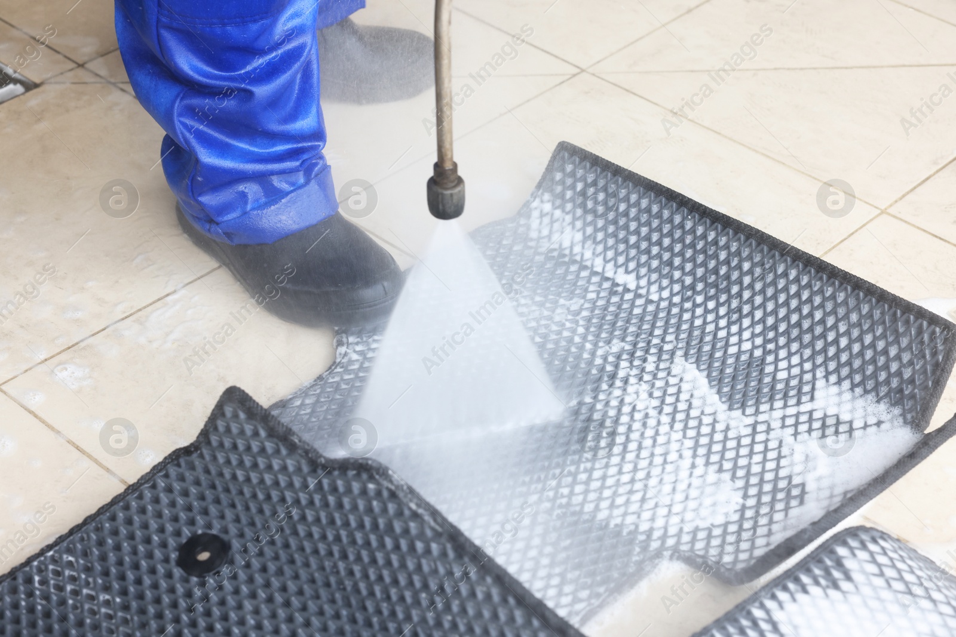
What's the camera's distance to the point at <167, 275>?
1.47 metres.
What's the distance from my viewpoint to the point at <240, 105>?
1.33 metres.
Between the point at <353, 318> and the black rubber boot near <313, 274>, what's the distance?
0.06 metres.
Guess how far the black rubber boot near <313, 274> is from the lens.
1.38 metres.
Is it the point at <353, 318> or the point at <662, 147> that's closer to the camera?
The point at <353, 318>.
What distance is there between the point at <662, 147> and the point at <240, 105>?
0.59 metres.
